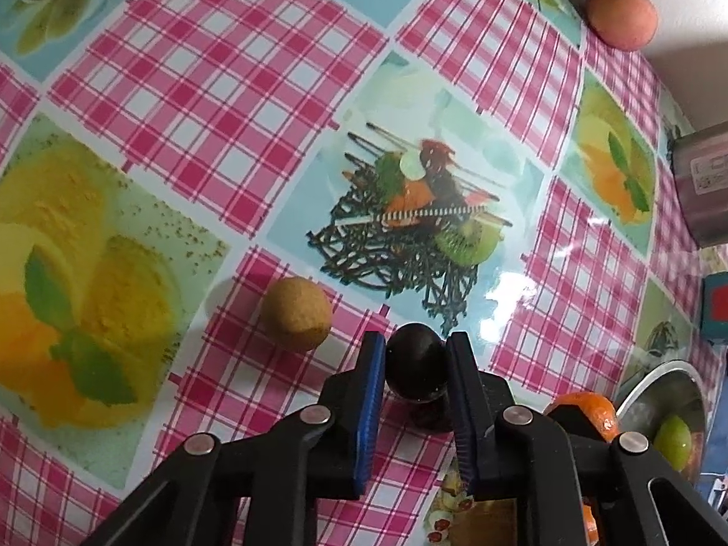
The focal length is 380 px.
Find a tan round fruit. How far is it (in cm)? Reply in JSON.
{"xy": [296, 313], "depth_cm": 12.5}
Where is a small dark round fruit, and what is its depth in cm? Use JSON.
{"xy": [416, 363], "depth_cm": 11.5}
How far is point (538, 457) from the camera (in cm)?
6.1
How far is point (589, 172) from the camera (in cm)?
24.0
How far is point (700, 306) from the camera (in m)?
0.318
